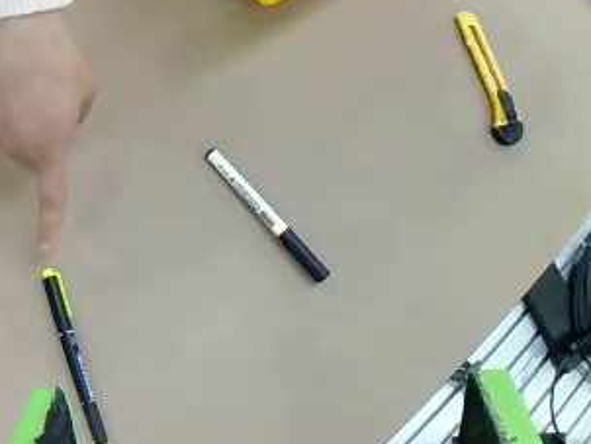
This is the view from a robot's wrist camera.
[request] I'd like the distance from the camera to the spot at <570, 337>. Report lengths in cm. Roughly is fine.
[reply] The spot at <570, 337> sits about 80 cm away.
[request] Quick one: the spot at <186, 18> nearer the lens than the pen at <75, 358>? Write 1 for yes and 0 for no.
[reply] 0
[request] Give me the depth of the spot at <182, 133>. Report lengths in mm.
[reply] About 560 mm from the camera.
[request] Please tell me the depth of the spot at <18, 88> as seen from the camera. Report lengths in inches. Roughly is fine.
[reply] I'd estimate 16 in.
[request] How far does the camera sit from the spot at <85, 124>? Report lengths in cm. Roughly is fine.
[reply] That's 53 cm.
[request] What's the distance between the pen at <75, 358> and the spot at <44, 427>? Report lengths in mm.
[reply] Around 372 mm.
